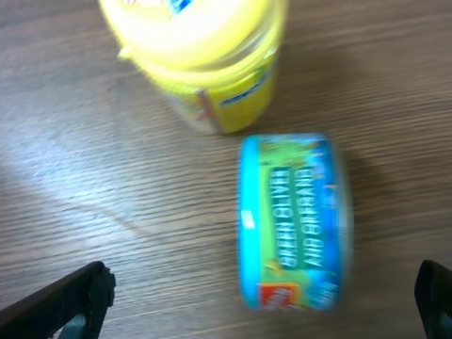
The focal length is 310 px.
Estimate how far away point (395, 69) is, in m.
0.186
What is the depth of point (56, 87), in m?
0.180
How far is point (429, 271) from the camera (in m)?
0.088
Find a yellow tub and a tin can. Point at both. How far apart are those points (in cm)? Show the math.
Yellow tub: at (201, 43), depth ≈ 8.6 cm
Tin can: at (296, 219), depth ≈ 10.1 cm
Offset in the image plane ≈ 5.9 cm
Depth offset = 10.1 − 8.6 = 1.5 cm
Total distance = √(offset in the image plane² + depth offset²) = √(5.9² + 1.5²) = 6.1 cm
